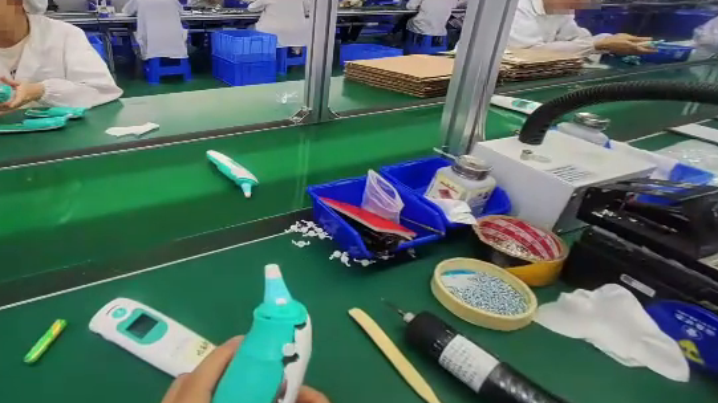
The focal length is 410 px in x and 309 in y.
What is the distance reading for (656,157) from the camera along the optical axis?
0.780m

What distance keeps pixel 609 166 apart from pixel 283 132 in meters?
0.492

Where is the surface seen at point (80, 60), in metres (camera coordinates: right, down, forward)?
(-0.676, -0.430, 0.818)

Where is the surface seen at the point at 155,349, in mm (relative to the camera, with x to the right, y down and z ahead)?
(-166, 158, 371)

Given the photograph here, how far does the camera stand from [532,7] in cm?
170.6

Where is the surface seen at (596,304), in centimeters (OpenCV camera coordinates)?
(19.3, 10.4, 49.4)

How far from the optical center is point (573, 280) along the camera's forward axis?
0.534 meters

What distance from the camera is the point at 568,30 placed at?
1975 mm

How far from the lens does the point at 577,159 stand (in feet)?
2.043

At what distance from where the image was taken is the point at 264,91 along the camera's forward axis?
104.8 cm

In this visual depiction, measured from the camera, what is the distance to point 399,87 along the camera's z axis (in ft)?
3.821

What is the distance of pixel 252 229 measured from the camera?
51.9 centimetres

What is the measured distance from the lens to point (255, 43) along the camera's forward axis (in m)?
2.949
